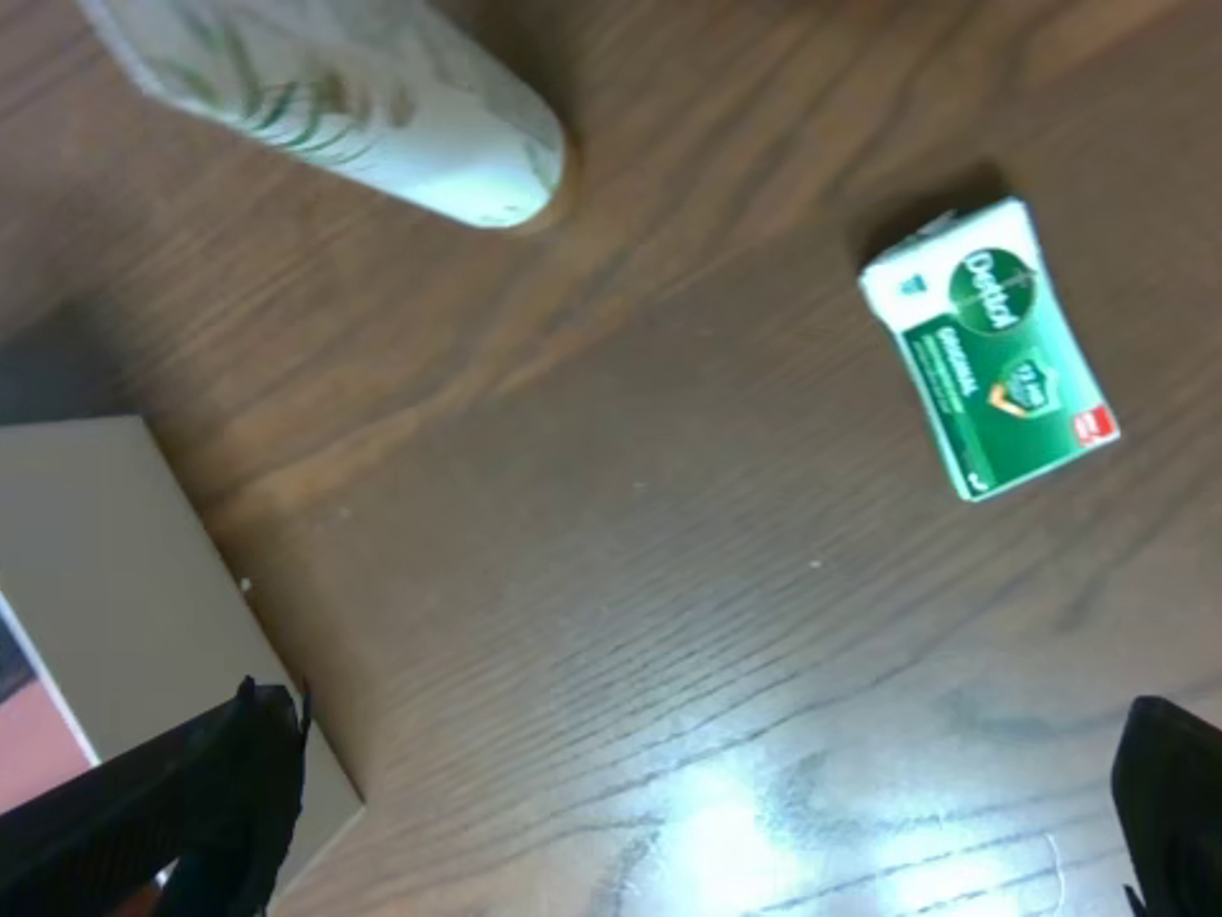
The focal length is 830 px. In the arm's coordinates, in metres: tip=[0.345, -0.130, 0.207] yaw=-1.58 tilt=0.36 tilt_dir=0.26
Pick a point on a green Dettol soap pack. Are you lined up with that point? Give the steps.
Green Dettol soap pack: at (958, 284)
Where the gripper would land: (767, 499)
Offset right in the picture ≈ 0.061 m
Offset up in the picture ≈ 0.076 m
Picture right, in the arm's axes = (cos(yaw), sin(yaw)) = (cos(-1.58), sin(-1.58)) = (-0.009, -1.000)
Picture up, in the arm's axes = (-sin(yaw), cos(yaw)) = (1.000, -0.009)
Move = offset right · picture right + offset up · picture up = 0.061 · (-0.009, -1.000) + 0.076 · (1.000, -0.009) = (0.075, -0.062) m
New position = tip + move = (0.345, -0.130) + (0.075, -0.062) = (0.420, -0.192) m
Length of the move = √(0.075² + (-0.062)²) = 0.097 m
Lined up (within 0.02 m)? 0.097 ≥ 0.02, so no
